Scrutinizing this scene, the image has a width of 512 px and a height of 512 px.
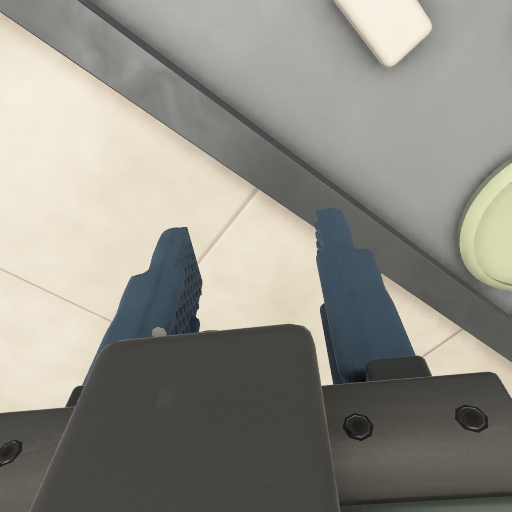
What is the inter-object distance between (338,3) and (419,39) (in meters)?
0.079

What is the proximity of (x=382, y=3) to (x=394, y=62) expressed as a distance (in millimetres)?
50

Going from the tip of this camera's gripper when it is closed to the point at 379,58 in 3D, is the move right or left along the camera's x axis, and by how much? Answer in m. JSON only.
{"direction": "right", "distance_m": 0.115}

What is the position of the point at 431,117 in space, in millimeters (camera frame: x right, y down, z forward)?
(186, -147, 421)

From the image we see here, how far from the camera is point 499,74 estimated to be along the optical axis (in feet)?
1.304

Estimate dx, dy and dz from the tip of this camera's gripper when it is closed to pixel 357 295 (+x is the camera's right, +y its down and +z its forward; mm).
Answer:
(27, 13, -54)

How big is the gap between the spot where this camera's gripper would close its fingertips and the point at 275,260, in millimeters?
393

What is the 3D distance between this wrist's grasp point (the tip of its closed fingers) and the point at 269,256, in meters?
0.389

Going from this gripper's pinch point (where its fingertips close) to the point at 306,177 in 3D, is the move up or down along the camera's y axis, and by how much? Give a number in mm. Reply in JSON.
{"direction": "up", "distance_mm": 82}

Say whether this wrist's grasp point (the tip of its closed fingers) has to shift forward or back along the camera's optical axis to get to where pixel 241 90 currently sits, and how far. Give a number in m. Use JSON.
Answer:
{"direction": "forward", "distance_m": 0.249}

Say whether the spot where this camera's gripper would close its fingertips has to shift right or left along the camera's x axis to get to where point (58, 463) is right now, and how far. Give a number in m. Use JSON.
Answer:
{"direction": "left", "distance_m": 0.021}

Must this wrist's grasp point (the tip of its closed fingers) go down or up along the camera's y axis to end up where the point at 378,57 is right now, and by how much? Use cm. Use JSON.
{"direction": "up", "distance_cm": 18.1}

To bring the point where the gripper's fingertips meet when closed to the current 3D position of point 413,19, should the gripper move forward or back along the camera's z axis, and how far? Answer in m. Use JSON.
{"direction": "forward", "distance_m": 0.187}

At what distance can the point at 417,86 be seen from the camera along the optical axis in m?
0.404

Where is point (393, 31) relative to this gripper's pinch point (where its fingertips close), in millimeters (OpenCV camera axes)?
(121, -195, 192)

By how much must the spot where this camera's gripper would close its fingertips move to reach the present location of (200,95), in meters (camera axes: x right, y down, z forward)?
(-0.054, -0.153, 0.228)

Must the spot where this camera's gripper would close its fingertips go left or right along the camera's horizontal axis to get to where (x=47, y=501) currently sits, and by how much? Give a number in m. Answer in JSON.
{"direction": "left", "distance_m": 0.021}

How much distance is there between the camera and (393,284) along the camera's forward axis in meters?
0.573

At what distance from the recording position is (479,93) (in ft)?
1.337

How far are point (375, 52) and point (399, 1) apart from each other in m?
0.042
